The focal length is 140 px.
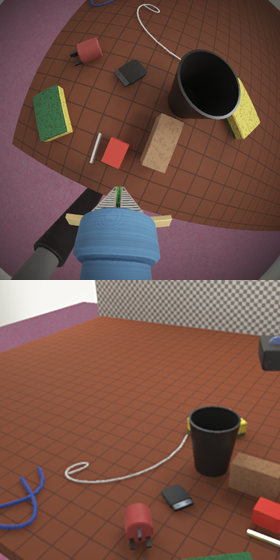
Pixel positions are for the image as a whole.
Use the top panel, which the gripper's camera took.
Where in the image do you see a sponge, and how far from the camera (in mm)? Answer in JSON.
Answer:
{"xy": [51, 113], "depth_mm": 191}

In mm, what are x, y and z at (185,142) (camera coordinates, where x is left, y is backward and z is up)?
(-77, -227, -3)

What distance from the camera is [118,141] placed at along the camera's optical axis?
7.74 inches

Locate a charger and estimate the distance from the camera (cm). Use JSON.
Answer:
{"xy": [87, 51], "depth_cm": 18.4}

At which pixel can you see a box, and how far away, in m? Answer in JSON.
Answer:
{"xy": [161, 143], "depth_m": 0.175}

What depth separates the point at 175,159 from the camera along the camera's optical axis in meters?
0.227

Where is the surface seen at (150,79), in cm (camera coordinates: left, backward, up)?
(-1.9, -22.2, 10.2)

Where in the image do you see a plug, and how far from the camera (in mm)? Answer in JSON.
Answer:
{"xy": [130, 73], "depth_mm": 212}

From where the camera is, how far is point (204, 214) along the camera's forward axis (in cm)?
23.2

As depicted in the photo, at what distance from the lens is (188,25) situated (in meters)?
0.222

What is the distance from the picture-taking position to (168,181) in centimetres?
22.7

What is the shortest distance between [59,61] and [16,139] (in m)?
0.186

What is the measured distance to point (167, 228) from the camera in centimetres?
116.1

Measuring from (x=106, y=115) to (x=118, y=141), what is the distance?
0.179 feet

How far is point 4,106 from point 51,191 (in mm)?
1179

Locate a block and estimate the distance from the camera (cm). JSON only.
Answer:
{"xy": [115, 152], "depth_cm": 19.7}

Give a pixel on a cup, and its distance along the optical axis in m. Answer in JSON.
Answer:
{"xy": [204, 87], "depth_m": 0.192}

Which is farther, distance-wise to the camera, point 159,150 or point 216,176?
point 216,176

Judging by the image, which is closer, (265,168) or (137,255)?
(137,255)

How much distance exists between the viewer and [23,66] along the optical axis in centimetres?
106.7

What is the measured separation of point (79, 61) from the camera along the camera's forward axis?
20.5 centimetres

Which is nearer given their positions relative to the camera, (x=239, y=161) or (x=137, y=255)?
(x=137, y=255)

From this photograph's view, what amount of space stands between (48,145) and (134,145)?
0.517ft
